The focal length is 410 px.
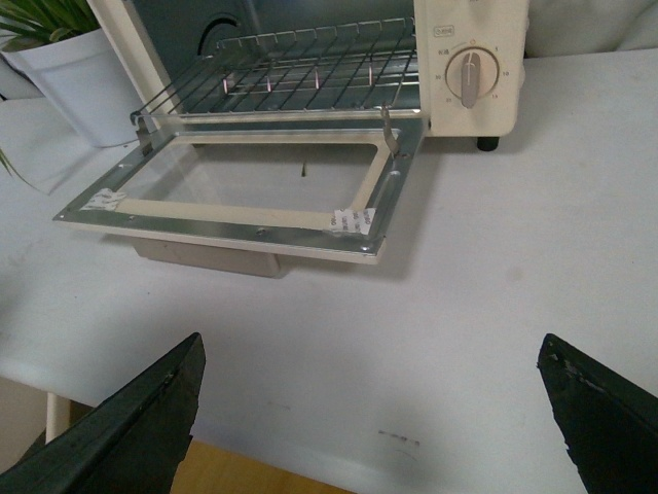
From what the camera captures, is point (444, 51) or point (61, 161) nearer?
point (444, 51)

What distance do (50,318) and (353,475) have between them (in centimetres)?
27.2

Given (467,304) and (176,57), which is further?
(176,57)

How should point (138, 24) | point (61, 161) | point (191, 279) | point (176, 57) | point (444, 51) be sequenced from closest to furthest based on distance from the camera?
1. point (444, 51)
2. point (191, 279)
3. point (138, 24)
4. point (176, 57)
5. point (61, 161)

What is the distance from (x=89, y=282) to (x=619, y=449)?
1.220 feet

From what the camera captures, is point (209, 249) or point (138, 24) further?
point (138, 24)

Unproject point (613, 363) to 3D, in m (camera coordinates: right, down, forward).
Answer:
(0.146, 0.057, 0.208)

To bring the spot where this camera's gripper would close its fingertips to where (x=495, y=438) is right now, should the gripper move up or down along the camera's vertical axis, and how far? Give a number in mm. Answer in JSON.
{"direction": "down", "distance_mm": 67}

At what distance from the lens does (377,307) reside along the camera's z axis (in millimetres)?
264

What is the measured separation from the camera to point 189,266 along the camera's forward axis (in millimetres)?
332

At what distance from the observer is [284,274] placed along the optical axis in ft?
0.99

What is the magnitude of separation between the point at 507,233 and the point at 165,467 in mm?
265

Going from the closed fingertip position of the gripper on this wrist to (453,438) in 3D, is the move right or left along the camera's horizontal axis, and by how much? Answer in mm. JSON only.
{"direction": "right", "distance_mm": 53}

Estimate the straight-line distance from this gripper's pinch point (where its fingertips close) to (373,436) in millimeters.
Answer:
129

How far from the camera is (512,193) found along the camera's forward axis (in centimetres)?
31.3

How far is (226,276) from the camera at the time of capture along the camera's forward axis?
314mm

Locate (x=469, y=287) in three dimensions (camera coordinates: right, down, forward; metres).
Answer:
(0.089, 0.023, 0.260)

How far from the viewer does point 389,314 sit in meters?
0.26

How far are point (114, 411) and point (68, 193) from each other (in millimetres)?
489

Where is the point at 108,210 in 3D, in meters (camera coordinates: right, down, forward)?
(-0.184, -0.034, 0.339)

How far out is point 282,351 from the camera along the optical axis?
10.04 inches

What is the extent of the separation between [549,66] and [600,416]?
47.4 cm

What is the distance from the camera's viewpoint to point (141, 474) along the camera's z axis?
0.238 ft

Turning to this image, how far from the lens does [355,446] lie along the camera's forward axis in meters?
0.20

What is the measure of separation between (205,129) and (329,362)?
28.3cm

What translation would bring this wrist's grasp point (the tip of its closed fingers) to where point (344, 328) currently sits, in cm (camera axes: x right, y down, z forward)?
(0.2, 2.6, 15.7)

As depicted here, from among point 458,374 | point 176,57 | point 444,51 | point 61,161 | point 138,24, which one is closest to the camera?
point 458,374
